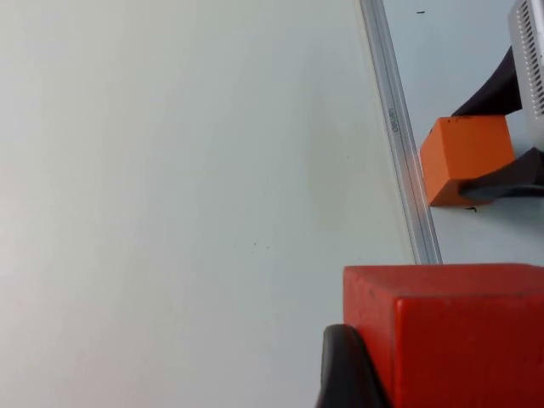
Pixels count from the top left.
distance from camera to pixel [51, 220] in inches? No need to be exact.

about 15 inches

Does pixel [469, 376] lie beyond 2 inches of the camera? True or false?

true

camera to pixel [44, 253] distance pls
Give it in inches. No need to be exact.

about 15 inches

